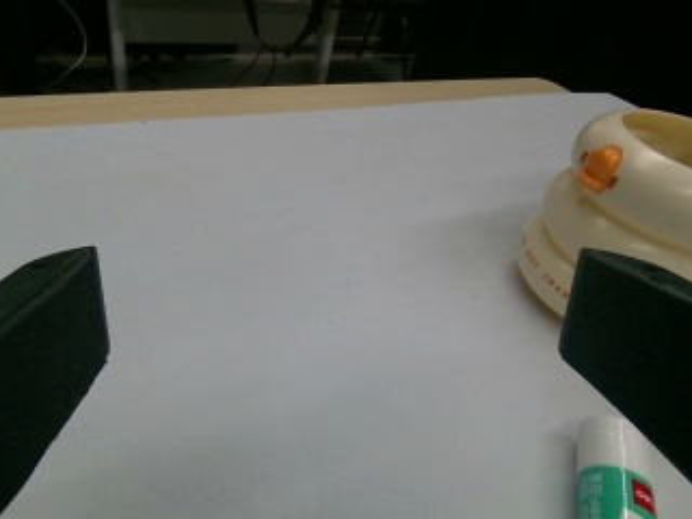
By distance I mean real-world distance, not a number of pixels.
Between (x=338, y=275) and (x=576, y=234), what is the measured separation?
0.13 metres

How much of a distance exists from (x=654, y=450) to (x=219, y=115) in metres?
0.39

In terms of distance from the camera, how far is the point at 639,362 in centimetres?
8.3

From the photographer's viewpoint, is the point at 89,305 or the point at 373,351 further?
the point at 373,351

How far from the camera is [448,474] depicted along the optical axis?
0.658 ft

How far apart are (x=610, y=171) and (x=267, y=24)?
46.59 inches

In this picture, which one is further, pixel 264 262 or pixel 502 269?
pixel 502 269

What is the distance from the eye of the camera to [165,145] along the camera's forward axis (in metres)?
0.34

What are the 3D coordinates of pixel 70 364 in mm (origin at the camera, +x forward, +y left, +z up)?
(71, 44, -17)

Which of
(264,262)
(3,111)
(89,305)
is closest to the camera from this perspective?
(89,305)

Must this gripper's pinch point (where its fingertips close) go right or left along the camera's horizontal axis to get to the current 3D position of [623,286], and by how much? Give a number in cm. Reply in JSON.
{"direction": "right", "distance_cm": 4.8}

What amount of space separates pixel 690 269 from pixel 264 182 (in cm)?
24.5

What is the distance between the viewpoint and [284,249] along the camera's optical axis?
0.924 feet

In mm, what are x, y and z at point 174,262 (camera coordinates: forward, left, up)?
(254, 96, -2)

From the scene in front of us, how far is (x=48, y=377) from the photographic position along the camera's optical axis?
66mm

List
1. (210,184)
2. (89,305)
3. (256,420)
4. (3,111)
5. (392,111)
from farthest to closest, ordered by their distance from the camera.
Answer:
1. (392,111)
2. (3,111)
3. (210,184)
4. (256,420)
5. (89,305)

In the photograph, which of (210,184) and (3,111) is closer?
(210,184)

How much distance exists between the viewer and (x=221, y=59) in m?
2.03

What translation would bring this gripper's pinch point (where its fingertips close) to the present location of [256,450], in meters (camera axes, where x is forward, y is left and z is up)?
(0.074, 0.036, -0.070)

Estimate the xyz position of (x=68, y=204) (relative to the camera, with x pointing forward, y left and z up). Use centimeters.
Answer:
(26.9, 16.8, 3.3)

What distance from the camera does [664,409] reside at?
0.261ft

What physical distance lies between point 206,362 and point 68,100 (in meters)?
0.32

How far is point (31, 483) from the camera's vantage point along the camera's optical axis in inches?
6.23

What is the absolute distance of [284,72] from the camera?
205.0cm

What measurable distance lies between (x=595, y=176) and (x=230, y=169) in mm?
225

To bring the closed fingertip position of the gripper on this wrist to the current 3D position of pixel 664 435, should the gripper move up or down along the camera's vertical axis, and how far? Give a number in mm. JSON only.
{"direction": "down", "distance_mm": 21}

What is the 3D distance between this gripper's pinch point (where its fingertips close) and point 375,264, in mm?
177
